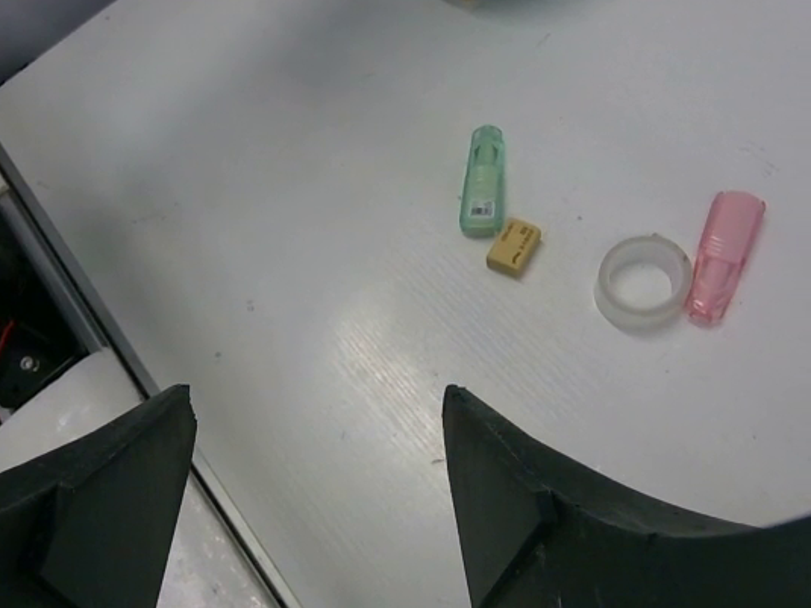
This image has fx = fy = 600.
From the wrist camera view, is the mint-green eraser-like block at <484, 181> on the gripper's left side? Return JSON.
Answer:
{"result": false}
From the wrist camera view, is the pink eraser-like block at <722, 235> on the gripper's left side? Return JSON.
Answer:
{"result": false}
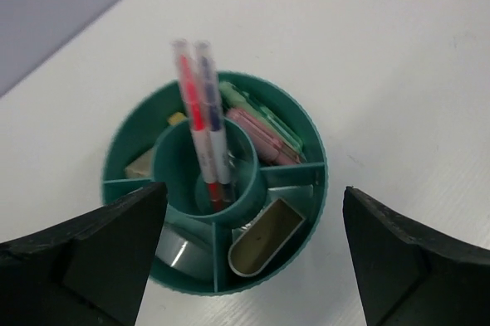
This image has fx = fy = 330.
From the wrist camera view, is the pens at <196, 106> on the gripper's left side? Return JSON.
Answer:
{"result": true}
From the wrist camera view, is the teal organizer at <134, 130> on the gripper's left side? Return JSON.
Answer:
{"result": true}
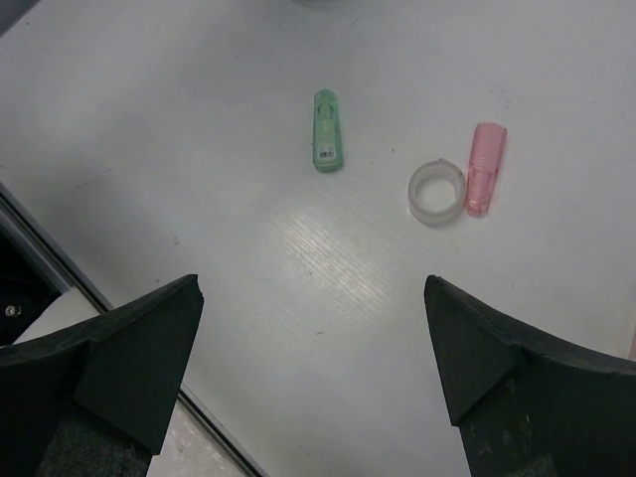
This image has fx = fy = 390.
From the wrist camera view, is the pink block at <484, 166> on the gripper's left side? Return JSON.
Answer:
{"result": false}
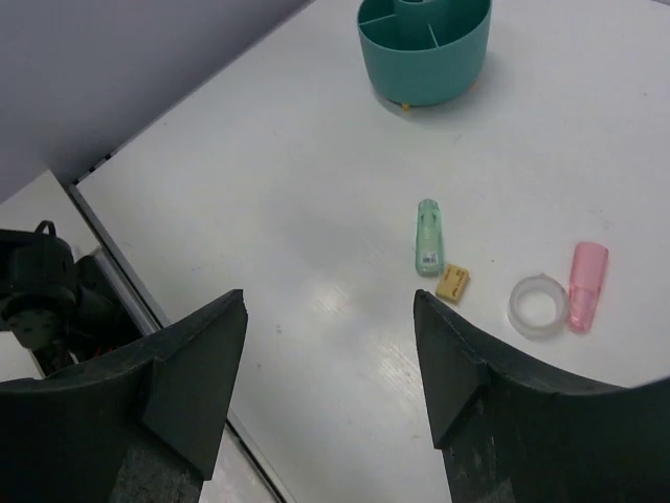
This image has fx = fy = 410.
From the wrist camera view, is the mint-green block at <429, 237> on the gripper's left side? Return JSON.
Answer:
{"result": false}
